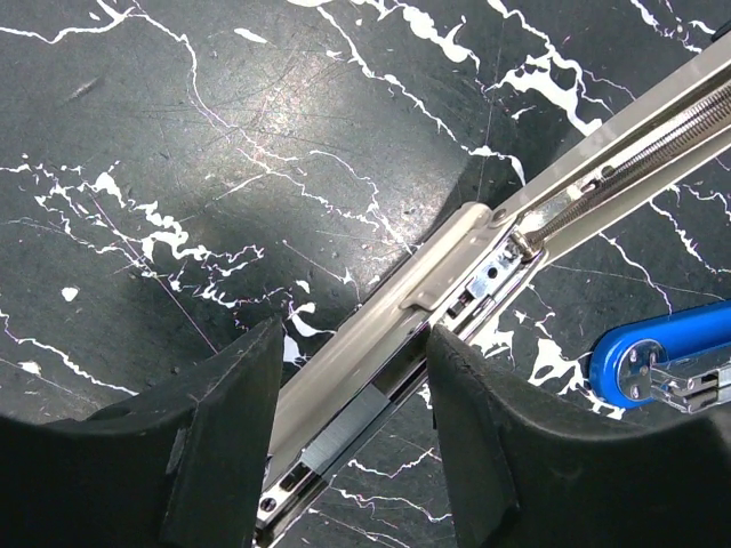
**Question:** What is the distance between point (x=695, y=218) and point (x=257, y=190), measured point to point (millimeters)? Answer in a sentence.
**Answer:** The 3D distance between point (x=695, y=218) and point (x=257, y=190) comes to 199 millimetres.

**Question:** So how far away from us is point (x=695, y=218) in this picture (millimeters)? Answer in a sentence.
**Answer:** Point (x=695, y=218) has a depth from the camera of 206 millimetres.

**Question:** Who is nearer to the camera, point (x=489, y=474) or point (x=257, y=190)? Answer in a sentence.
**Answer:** Of point (x=489, y=474) and point (x=257, y=190), the lower depth value goes to point (x=489, y=474).

